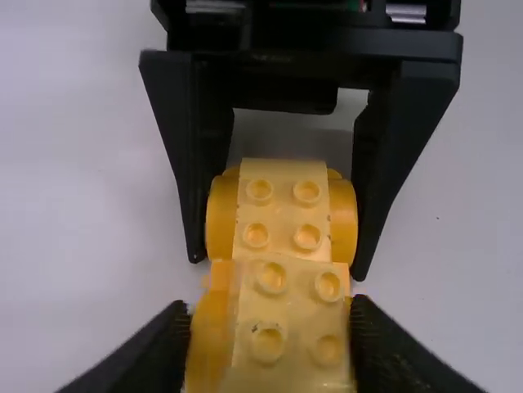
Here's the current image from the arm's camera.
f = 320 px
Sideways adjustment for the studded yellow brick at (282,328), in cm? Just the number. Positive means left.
-0.3
